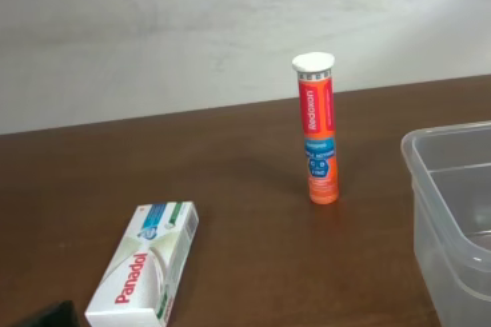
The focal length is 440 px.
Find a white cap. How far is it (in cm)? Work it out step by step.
Pixel: (312, 62)
Endpoints: (292, 62), (332, 62)
Size in pixels = 332 − 292 = 40 px
Actual size ≈ 3.2 cm
Distance from the camera = focal length × actual size ÷ size in pixels = 440 × 3.2 ÷ 40 = 35.2 cm
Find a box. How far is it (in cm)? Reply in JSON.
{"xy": [131, 302], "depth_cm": 29.4}
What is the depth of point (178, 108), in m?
0.623
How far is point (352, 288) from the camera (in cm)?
31.8
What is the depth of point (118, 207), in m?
0.437
